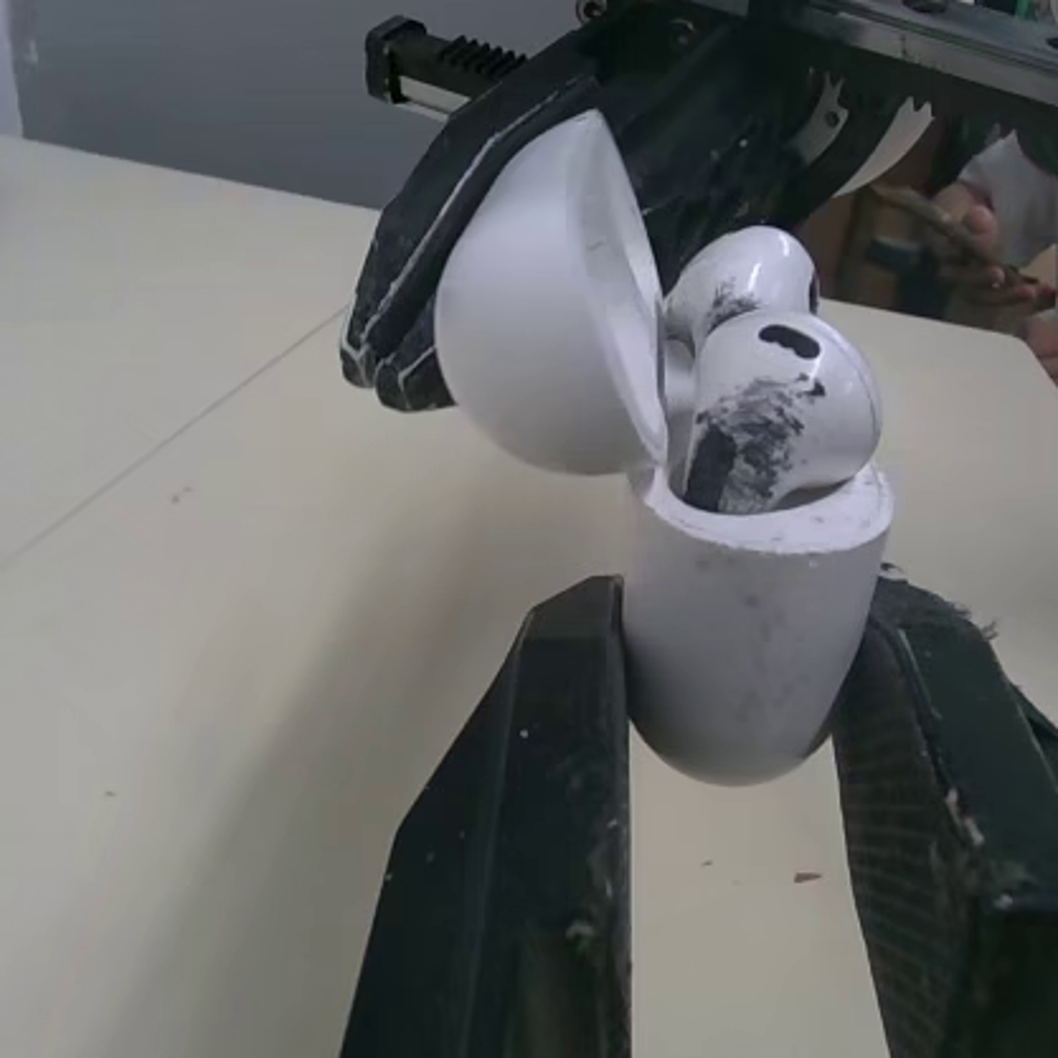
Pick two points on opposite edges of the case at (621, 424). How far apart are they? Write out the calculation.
Physical size ≈ 4.6 cm
Opposite edges: (467, 228), (834, 695)
Apparent size = √((834 − 467)² + (695 − 228)²) = 594 px
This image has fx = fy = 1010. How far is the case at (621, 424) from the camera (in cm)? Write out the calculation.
Distance from the camera = focal length × physical size / apparent size = 1010 × 4.6 / 594 = 7.8 cm
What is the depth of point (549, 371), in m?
0.075
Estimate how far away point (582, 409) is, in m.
0.075
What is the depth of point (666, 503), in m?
0.073
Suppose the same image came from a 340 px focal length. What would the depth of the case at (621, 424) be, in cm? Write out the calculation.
Distance from the camera = focal length × physical size / apparent size = 340 × 4.6 / 594 = 2.6 cm
